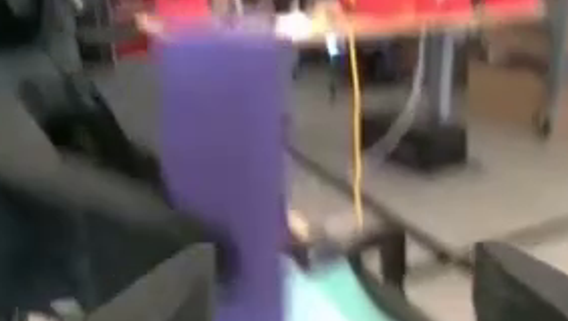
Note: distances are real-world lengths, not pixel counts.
Query: Straight-line distance, the spot at pixel (297, 114) to the spot at pixel (423, 61)?
Result: 2.9 ft
Query: Judging from the image, how far is the spot at pixel (297, 132) from the spot at pixel (393, 166)?
Result: 2.1 ft
Query: Estimate the distance that separates the spot at pixel (401, 301) and the spot at pixel (490, 75).
Result: 10.7 ft
Query: Work out how far the spot at pixel (401, 301) is from the camera's viewpoint.
Result: 2.1 ft
Query: please estimate depth for the spot at pixel (393, 166)
Result: 10.5 ft
Query: Distance of the spot at pixel (297, 132) from the lens?
Result: 11.8 ft
Query: How far away does the spot at pixel (423, 61) sit from the point where this was shot?
Result: 10.8 ft
